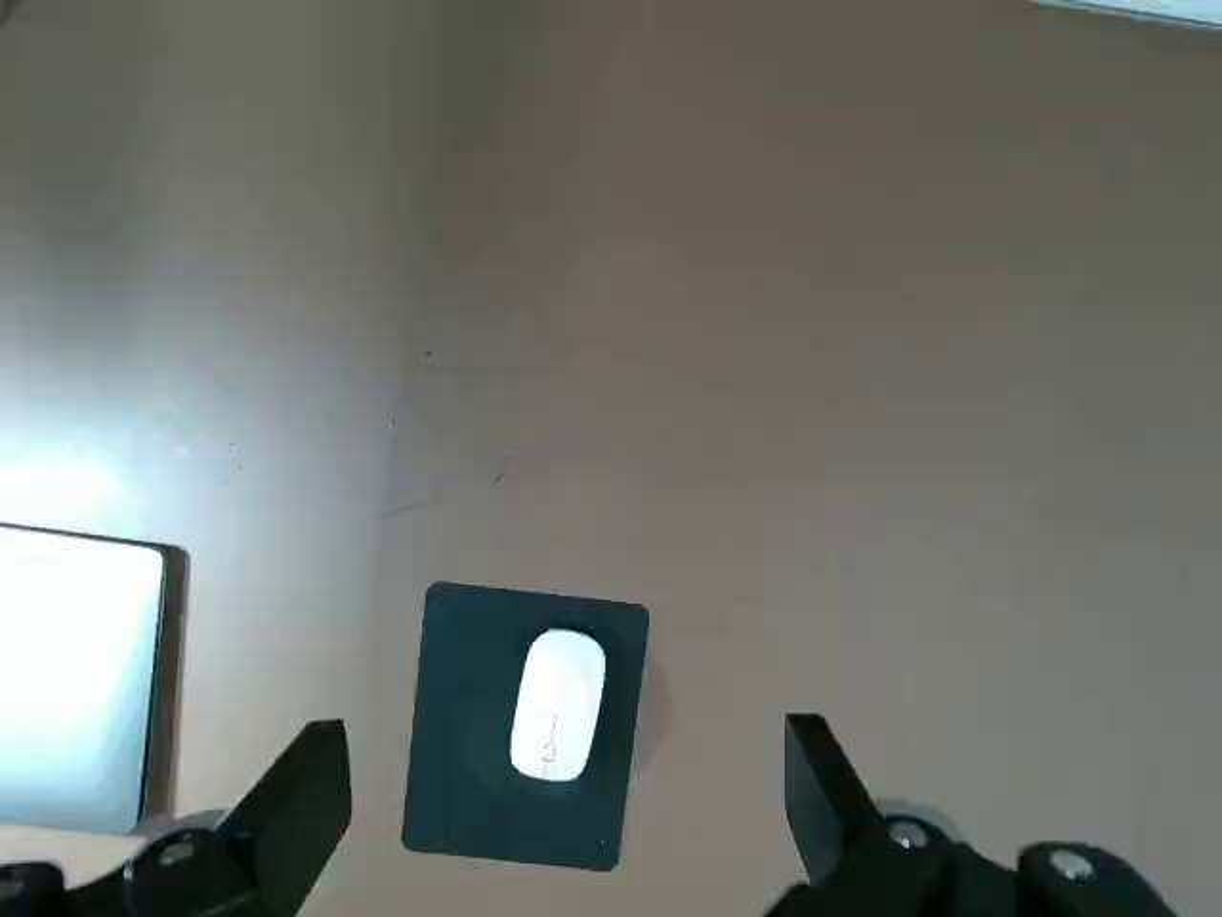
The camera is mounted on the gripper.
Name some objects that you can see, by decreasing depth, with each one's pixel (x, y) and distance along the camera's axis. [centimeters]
black mouse pad: [464, 797], 55.0 cm
white computer mouse: [560, 694], 51.6 cm

